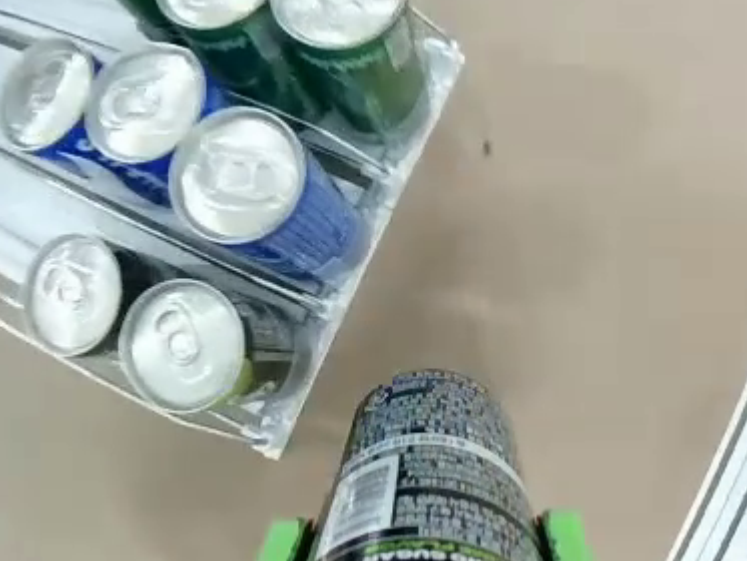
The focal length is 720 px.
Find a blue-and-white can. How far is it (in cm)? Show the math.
Position in the image: (253, 191)
Opposite edges: (223, 245), (313, 156)
Size in the image = √((313 − 223)² + (245 − 156)²) = 127 px
True size ≈ 4.6 cm
Distance = focal length × true size / size in the image = 720 × 4.6 / 127 = 26.1 cm
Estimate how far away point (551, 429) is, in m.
0.382
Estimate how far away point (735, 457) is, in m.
0.500
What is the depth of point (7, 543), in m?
0.401
